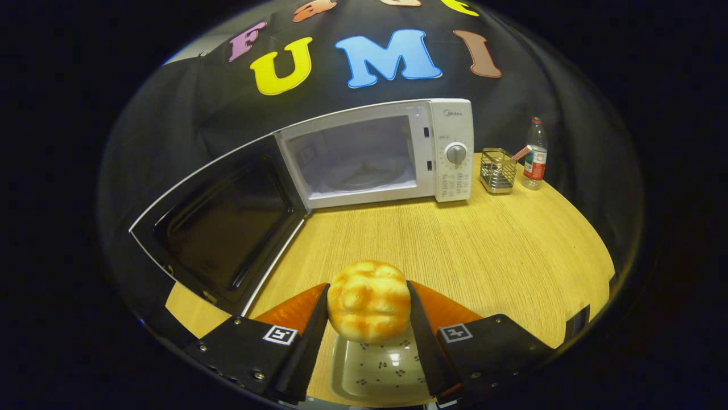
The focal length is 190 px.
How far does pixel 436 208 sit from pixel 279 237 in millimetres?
316

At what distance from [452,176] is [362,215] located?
20.1 cm

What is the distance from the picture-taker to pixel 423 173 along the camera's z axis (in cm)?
34.4

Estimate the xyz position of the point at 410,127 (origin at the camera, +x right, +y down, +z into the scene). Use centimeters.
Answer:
(7.1, -16.7, 28.5)

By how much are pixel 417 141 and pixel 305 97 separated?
0.540m

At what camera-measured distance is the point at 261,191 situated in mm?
304

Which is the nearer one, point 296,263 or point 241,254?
point 241,254

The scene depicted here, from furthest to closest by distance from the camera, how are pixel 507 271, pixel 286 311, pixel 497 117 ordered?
pixel 497 117
pixel 507 271
pixel 286 311

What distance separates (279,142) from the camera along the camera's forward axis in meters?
0.320

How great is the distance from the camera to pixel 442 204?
0.363 m

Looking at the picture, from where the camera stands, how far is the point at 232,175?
234 millimetres

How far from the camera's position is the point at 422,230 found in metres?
0.314

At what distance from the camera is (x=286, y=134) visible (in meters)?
0.307

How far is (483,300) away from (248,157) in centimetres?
44.0

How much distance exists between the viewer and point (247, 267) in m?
0.243

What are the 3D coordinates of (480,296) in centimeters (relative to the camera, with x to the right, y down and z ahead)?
(14.8, 12.8, 19.0)

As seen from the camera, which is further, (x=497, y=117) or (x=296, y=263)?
(x=497, y=117)

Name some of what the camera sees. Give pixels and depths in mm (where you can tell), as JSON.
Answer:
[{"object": "round golden bread bun", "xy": [368, 301], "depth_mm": 103}, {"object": "wooden table", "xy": [483, 255], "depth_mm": 241}, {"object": "wire mesh holder", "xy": [498, 170]}, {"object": "white microwave", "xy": [450, 151], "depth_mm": 286}, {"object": "small square dish", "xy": [381, 368]}, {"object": "plastic water bottle", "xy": [534, 155]}]
